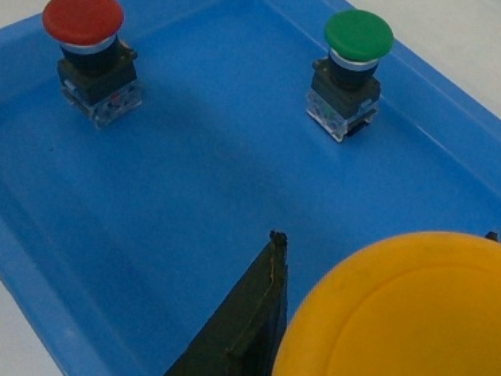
- Is it wrong to say the green button at (360,37) isn't to the right of the red button at (82,20)?
- Yes.
- Would the red button at (82,20) take up less of the picture if it were relocated to the yellow cap at (455,349)'s position?
- No.
- Using a camera frame where z increases straight out from the lens, is the z value of the yellow cap at (455,349) larger than that of the red button at (82,20)?
- No.
- Tallying items from right to left across the image, does the red button at (82,20) get tallied before the yellow cap at (455,349)?
- No.
- If something struck the green button at (360,37) on its left as seen in the photo, would the green button at (360,37) move toward the middle or the edge of the frame?
- The edge.
- Discarding the one that sits lower in the picture, which of the yellow cap at (455,349) or the red button at (82,20) is kept?
- The red button.
